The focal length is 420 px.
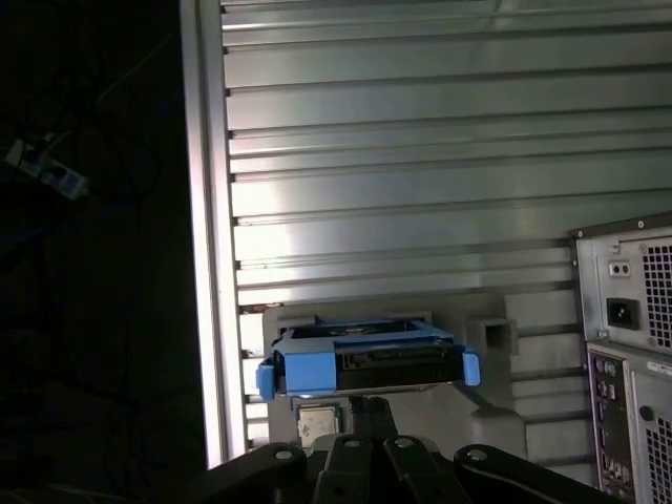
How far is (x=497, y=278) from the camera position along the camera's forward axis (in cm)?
37.9

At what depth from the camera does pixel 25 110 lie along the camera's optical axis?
1.187m

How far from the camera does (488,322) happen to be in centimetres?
33.4

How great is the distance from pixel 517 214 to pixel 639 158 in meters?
0.131

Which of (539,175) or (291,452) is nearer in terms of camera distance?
(291,452)

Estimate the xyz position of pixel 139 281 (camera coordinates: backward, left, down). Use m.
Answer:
(-1.193, 0.568, 0.071)

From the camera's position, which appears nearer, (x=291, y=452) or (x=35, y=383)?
(x=291, y=452)

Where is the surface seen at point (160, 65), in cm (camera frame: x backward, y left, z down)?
(-122.6, 52.4, -57.2)

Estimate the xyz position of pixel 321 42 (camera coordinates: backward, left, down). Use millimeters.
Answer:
(-384, 13, -200)

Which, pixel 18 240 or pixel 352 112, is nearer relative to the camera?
pixel 352 112

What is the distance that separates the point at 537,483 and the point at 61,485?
4.870 feet

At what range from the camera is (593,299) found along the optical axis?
36.7cm

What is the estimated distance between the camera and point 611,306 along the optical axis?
349mm

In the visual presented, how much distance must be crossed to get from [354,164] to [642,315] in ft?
0.866

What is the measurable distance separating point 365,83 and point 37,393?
1.297 meters

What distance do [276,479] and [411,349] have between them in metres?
0.137

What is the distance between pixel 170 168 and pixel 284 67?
3.092 ft

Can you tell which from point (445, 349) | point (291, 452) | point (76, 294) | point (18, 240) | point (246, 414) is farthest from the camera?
point (76, 294)

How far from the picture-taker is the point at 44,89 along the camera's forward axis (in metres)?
1.196

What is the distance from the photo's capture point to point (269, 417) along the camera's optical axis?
362 mm

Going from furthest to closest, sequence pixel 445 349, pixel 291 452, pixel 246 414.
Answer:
pixel 246 414
pixel 445 349
pixel 291 452

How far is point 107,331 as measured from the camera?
1.183 m

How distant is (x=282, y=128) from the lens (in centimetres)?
38.1
